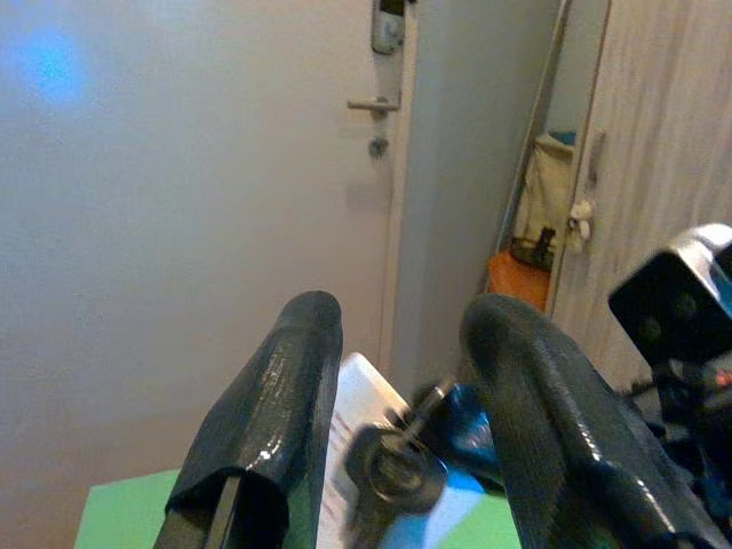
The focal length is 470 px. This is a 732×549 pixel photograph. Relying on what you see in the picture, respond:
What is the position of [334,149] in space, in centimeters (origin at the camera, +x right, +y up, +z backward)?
(-6.7, 24.4, -91.9)

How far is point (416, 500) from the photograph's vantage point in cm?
12.8

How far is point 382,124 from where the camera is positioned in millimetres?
963

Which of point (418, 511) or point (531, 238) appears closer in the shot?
point (418, 511)

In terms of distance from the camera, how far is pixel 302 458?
6.0cm

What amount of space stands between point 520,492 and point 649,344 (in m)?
0.130

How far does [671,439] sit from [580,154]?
2.877 ft

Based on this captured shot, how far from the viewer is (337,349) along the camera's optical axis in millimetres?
89

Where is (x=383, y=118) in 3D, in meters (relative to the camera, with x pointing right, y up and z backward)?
(0.031, 0.319, -0.961)

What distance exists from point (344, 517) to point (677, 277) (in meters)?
0.141

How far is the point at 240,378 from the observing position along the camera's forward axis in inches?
2.77

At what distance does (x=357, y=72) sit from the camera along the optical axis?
90.3cm

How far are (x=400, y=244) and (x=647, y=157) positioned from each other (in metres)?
0.510

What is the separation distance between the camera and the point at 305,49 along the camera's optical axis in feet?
2.755

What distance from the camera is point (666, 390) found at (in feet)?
0.495

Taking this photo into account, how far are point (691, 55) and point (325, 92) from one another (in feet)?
1.992

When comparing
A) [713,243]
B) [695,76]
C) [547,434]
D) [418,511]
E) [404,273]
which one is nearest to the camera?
[547,434]

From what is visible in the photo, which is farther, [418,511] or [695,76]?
[695,76]

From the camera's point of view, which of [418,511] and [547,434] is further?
[418,511]

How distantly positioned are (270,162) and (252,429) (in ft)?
2.772

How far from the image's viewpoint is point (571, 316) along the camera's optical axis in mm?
983

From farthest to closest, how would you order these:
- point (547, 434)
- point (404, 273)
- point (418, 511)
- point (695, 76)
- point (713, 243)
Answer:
point (404, 273) > point (695, 76) > point (713, 243) > point (418, 511) > point (547, 434)

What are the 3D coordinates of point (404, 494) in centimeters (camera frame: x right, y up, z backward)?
(1.0, -6.1, -12.9)
